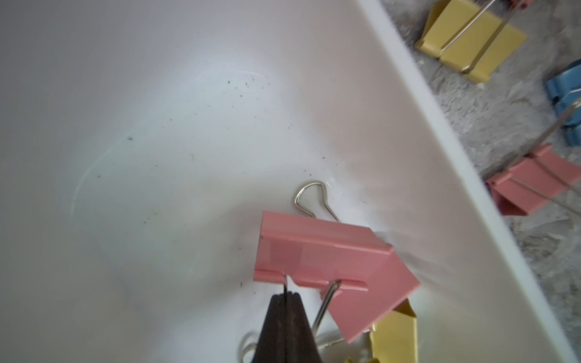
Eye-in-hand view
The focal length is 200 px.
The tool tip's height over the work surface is 21 mm.
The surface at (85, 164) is 0 mm above the work surface.
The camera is 112 mm above the work surface.
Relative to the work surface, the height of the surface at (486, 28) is 18 mm.
